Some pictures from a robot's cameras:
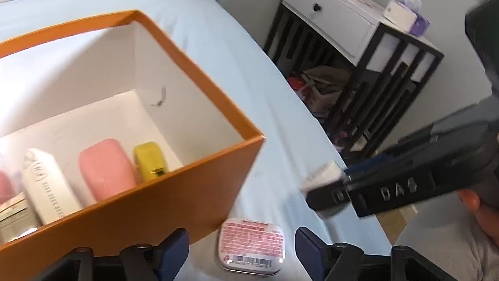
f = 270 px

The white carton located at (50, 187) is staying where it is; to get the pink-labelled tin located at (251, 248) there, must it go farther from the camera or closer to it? Closer.
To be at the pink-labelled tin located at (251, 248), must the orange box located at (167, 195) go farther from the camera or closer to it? Farther.
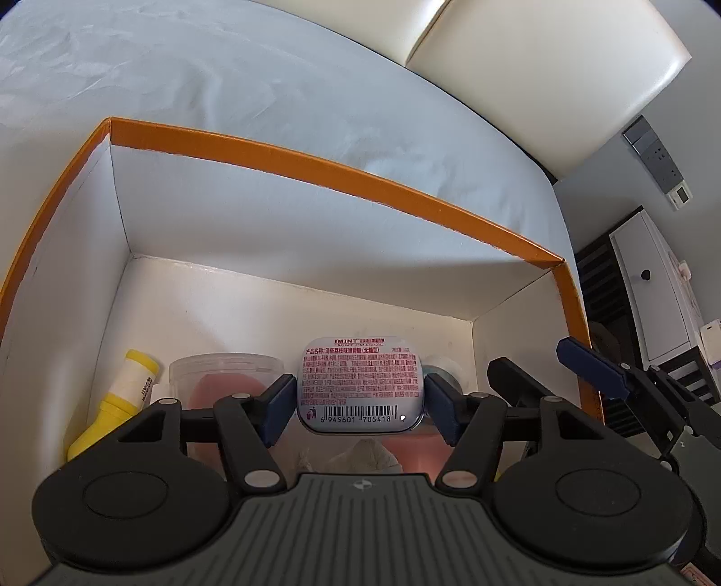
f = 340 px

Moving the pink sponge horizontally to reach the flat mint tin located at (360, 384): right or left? Right.
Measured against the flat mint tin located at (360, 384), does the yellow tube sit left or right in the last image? Left.
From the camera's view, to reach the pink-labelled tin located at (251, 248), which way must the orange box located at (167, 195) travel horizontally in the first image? Right.
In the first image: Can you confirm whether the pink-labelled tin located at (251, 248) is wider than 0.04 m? Yes.
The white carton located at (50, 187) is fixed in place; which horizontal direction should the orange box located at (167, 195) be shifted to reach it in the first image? Left.
